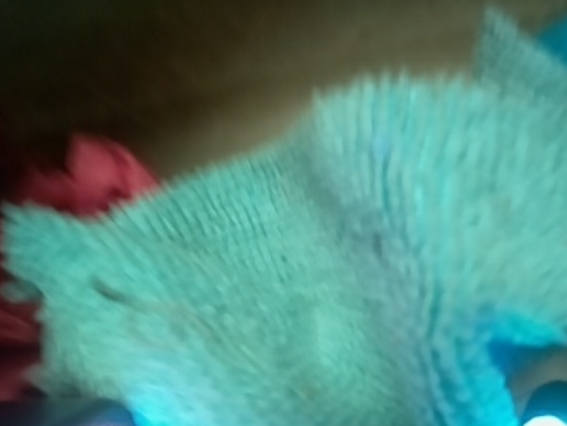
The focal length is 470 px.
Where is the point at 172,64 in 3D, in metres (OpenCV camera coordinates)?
(-0.023, -0.031, 0.101)

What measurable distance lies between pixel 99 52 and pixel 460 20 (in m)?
0.076

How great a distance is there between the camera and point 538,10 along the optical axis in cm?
10.2

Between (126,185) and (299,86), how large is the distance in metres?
0.045

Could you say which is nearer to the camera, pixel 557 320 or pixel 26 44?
pixel 557 320

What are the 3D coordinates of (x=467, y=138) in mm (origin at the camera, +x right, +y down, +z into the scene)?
(22, -9, 55)

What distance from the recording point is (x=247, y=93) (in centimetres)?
10.5

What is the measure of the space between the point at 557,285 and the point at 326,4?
7.6 centimetres

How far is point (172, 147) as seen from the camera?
103 mm

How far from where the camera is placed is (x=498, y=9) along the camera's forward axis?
10.3 centimetres

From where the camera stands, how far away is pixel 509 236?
0.170 feet

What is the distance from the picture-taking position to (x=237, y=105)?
0.344 feet

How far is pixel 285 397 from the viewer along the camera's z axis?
0.058 metres

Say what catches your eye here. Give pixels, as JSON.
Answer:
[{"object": "cloth", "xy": [360, 277]}]

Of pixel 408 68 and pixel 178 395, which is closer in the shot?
pixel 178 395

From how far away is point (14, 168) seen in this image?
76 mm

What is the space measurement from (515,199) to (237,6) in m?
0.071
